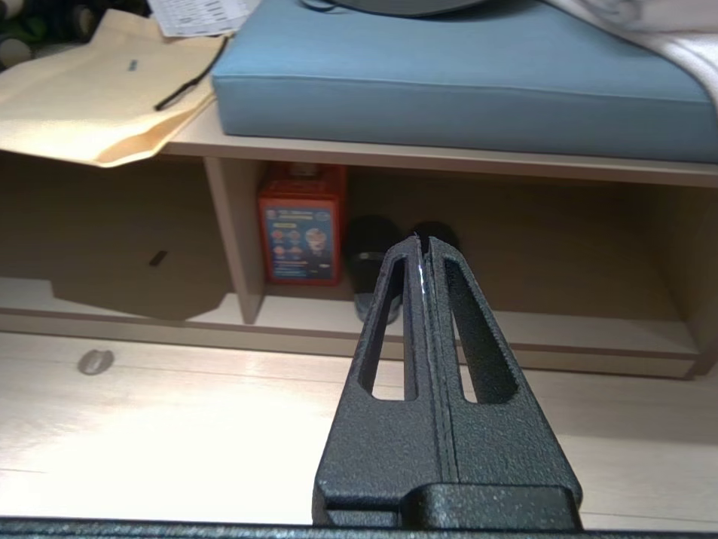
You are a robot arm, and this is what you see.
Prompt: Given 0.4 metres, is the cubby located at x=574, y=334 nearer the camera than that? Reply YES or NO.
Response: NO

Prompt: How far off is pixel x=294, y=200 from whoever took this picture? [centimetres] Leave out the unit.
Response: 81.7

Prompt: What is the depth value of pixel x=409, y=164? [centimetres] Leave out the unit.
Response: 62.4

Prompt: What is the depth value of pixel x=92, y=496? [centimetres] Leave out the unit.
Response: 72.9

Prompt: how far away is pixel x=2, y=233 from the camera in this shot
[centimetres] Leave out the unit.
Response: 103.7

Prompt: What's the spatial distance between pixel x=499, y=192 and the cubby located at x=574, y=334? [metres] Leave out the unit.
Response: 0.410

